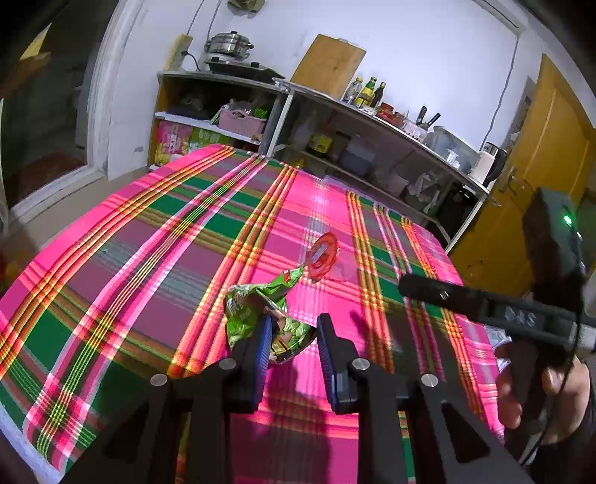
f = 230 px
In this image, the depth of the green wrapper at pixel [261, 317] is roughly 116 mm.
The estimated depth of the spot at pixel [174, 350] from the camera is 125 mm.
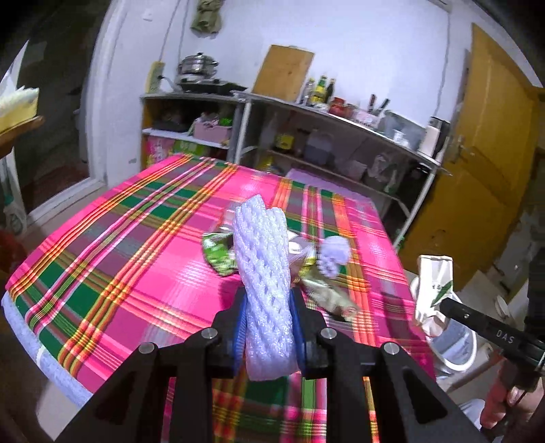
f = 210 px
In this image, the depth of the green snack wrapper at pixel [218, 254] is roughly 244 mm.
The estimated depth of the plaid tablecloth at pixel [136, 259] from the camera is 221 mm.
